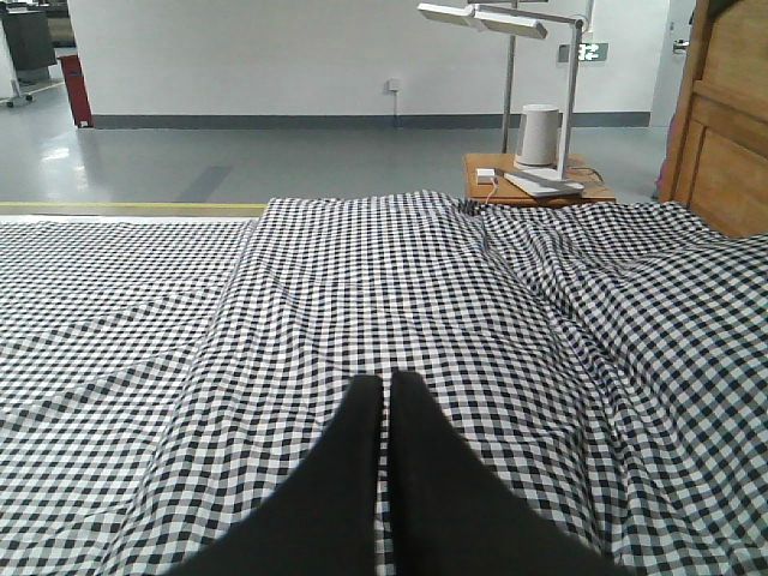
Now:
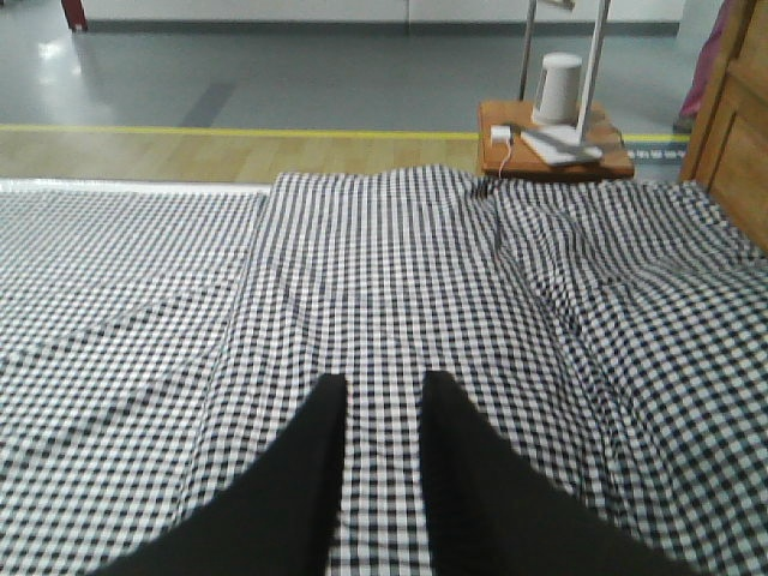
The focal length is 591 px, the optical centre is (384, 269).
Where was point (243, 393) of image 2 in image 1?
[228, 356]
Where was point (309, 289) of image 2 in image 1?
[298, 279]
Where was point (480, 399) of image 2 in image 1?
[474, 354]
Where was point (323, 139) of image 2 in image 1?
hidden
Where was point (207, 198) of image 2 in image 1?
[198, 227]
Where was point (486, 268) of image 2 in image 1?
[475, 257]
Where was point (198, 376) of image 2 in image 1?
[182, 360]
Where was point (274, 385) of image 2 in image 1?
[261, 351]
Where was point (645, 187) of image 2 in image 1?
[626, 206]
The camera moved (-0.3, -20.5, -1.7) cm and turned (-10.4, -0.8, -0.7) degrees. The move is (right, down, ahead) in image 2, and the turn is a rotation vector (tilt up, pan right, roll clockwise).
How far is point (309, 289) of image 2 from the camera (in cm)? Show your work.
Same point in image 1: (298, 279)
Lens distortion: small
Without the rotation = (298, 279) rotated by (10.4, 0.8, 0.7) degrees = (306, 170)
Parallax in y = 170 - 289 = -119 px
Pixels from centre = 170 - 269 = -99 px
Depth = (focal length · move down - pixels from centre · move ahead) / parallax = (591 · (-20.5) - (-99) · (-1.7)) / (-119) = (-12115.5 - 168.3) / (-119) = -12283.8 / (-119) = 103.2 cm
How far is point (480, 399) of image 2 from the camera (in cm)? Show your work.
Same point in image 1: (474, 354)
Lens distortion: small
Without the rotation = (474, 354) rotated by (10.4, 0.8, 0.7) degrees = (481, 247)
Parallax in y = 247 - 399 = -152 px
Pixels from centre = 247 - 269 = -22 px
Depth = (focal length · move down - pixels from centre · move ahead) / parallax = (591 · (-20.5) - (-22) · (-1.7)) / (-152) = (-12115.5 - 37.4) / (-152) = -12152.9 / (-152) = 80.0 cm
